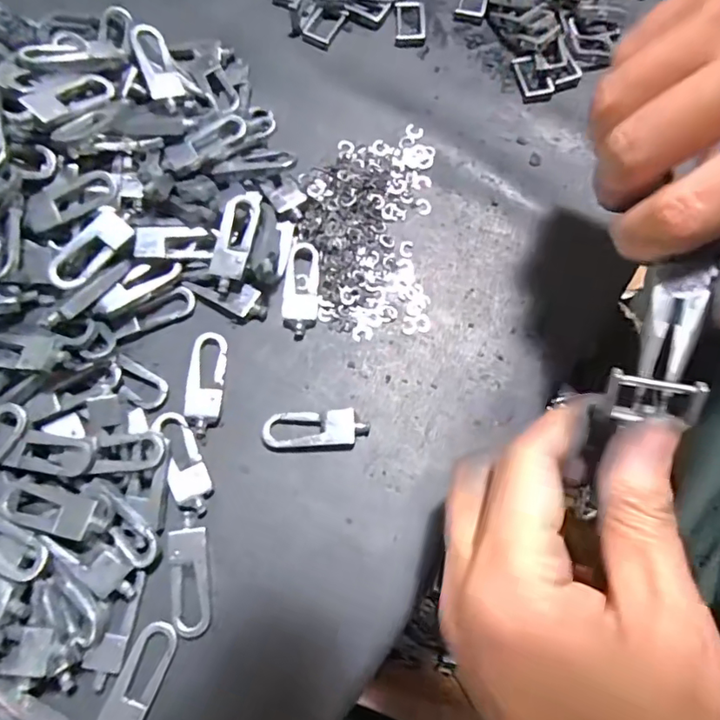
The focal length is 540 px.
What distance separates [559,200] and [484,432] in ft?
0.397

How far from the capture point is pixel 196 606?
0.678ft

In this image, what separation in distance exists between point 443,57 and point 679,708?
0.962 feet

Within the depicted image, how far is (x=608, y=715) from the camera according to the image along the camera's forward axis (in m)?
0.123

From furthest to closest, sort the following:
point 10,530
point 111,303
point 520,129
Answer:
1. point 520,129
2. point 111,303
3. point 10,530

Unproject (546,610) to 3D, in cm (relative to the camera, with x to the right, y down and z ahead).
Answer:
(4.7, 6.3, 13.6)

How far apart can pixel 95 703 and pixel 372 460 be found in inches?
5.26

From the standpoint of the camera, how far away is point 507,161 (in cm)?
27.1

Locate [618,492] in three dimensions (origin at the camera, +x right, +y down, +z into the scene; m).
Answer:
(0.072, 0.037, 0.151)

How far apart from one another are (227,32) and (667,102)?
229mm

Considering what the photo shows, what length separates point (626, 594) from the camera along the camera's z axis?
0.141 meters

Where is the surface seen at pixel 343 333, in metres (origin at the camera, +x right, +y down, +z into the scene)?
(-0.008, -0.012, 0.243)

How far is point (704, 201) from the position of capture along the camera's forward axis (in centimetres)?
15.3

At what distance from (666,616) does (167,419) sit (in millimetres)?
187

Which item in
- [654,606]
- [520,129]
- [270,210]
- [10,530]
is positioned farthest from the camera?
[520,129]

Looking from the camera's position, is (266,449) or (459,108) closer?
(266,449)

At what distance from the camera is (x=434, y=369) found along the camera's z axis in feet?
0.787

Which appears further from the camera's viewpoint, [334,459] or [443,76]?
[443,76]

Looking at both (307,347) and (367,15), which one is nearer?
(307,347)

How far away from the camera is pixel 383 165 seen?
265mm

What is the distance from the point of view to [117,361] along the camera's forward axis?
0.233m

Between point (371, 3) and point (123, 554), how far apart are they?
0.981ft

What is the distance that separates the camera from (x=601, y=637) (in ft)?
0.438
